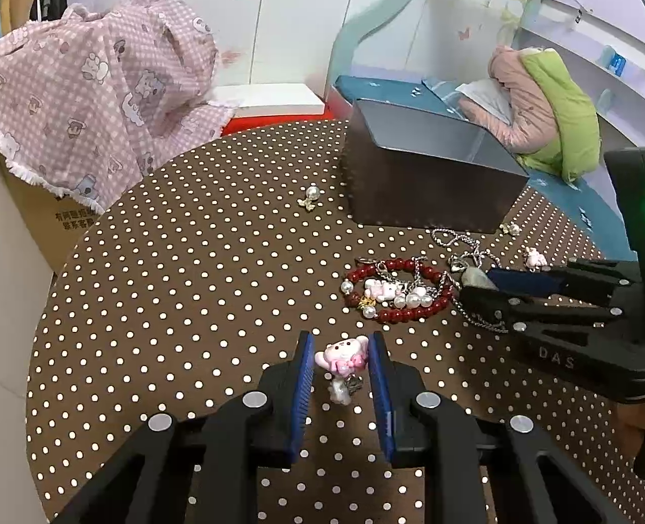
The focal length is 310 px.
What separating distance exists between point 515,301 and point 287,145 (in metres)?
0.25

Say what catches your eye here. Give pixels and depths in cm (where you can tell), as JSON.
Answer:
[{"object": "dotted brown tablecloth", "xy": [188, 290], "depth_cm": 17.7}, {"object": "small pink bunny charm", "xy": [340, 357], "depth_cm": 12.3}, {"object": "pink checked cloth", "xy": [86, 87]}]

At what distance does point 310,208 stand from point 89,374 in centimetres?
19.2

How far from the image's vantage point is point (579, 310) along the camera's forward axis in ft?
0.38

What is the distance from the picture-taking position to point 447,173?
20.4cm

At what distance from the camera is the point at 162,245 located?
196mm

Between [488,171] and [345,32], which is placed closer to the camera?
[488,171]

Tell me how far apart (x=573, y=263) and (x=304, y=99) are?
4.055 feet

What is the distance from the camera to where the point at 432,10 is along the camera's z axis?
3.734 ft

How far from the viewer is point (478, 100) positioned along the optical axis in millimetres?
1184

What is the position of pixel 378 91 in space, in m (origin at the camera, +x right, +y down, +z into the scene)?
(0.248, -0.789, 1.269)

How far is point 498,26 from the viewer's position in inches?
48.60

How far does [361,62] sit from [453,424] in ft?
5.36

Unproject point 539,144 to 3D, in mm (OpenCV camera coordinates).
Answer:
(896, -494, 1000)

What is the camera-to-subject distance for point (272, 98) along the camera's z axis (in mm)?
1157

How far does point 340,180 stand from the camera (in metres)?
0.27

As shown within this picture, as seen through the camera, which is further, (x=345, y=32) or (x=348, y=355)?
(x=345, y=32)

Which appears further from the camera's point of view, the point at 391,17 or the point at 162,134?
the point at 391,17
